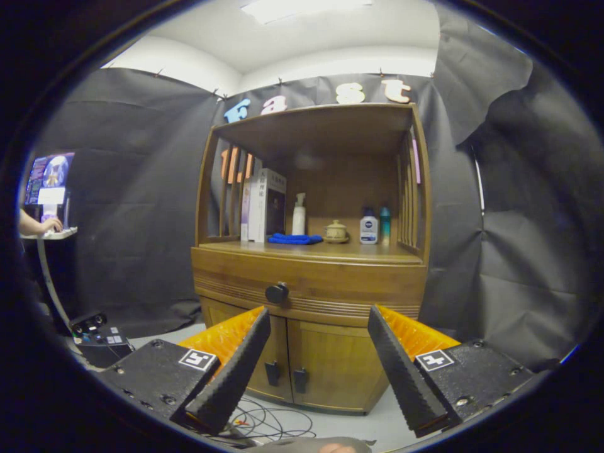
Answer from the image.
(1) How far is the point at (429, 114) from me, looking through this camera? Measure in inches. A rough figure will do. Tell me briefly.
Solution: Its depth is about 31 in.
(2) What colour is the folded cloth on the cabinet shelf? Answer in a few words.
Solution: Bright blue
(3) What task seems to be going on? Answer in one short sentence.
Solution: An empty, open gripper is facing a wooden cabinet, perhaps about to open it or handle something on its shelf.
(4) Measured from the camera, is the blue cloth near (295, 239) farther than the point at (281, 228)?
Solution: no
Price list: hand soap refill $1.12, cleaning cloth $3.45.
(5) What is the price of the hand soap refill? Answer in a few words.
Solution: $1.12
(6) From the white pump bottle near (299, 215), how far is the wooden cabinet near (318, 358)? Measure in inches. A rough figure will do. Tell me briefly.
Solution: They're about 21 in apart.
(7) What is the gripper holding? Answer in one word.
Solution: Nothing
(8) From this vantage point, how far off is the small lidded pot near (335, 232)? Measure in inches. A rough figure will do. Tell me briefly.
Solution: The camera is 25 in from the small lidded pot near (335, 232).
